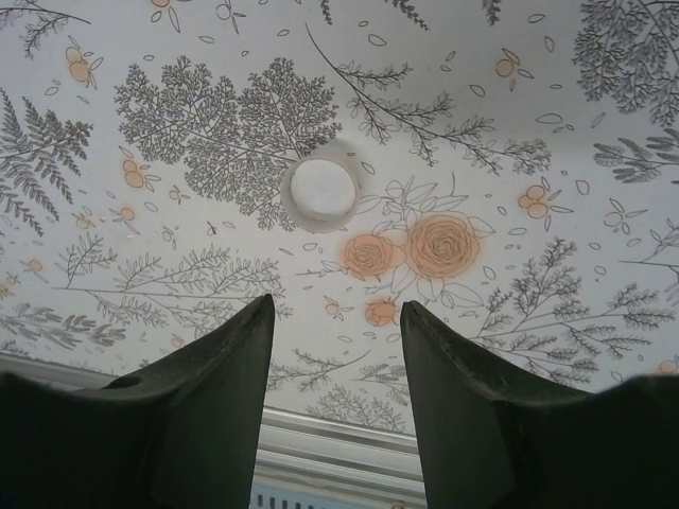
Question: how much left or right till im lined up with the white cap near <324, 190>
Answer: left: 0.3 inches

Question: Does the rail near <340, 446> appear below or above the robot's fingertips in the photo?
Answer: below

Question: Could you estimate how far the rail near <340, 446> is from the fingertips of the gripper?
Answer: about 8.3 inches

